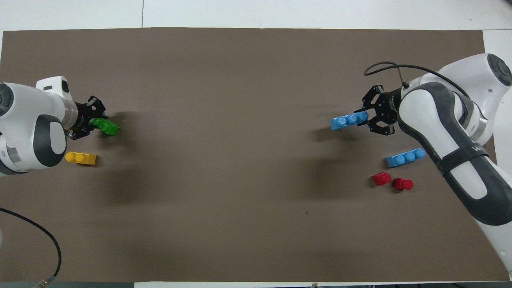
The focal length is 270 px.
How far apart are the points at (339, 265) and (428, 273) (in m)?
0.264
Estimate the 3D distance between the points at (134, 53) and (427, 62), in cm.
95.0
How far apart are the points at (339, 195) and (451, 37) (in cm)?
63.5
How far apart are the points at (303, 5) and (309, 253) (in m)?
0.794
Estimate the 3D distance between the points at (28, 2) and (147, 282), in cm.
99.7
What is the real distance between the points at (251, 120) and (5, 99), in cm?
57.7
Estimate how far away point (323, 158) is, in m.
0.851
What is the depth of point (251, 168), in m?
0.851
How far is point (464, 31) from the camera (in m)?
0.896
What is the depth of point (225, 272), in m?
0.815
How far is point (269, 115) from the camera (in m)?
0.874
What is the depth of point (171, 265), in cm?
81.6
